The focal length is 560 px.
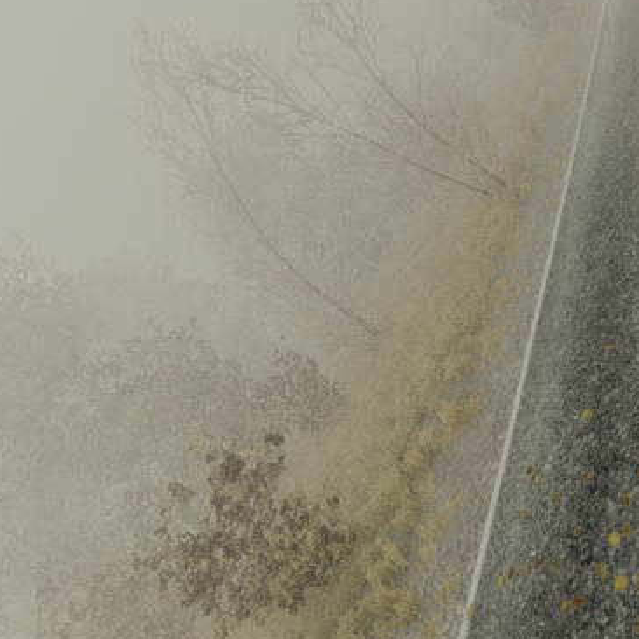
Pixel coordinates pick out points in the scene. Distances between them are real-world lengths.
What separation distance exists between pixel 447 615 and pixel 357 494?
5572 mm

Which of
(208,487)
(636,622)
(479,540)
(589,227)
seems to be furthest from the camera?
(208,487)

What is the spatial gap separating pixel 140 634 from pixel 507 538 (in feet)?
43.6

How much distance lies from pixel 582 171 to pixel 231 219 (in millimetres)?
21075

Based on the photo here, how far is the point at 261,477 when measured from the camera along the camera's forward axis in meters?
11.0

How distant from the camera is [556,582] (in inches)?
205

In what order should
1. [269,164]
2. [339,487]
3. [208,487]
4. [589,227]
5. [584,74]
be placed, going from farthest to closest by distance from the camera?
[269,164] → [584,74] → [339,487] → [208,487] → [589,227]

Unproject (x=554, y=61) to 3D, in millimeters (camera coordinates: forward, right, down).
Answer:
(23200, 10225, -11185)

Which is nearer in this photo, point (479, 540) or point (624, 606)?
point (624, 606)

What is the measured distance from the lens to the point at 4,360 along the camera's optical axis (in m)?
19.7

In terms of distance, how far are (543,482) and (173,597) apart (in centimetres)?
636

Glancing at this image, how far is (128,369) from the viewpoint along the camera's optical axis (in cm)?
1854

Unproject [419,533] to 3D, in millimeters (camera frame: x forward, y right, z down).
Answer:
(8607, 1563, 3252)

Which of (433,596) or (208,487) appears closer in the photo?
(433,596)

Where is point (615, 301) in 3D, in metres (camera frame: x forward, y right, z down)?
(7.06, 3.87, -0.25)

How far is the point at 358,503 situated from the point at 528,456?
6102 millimetres

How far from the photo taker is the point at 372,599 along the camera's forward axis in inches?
345

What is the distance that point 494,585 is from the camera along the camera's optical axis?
609 centimetres

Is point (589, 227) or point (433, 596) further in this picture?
point (589, 227)

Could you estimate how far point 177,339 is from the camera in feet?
66.3

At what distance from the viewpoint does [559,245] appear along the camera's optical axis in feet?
33.2

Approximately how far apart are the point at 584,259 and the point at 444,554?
16.4ft
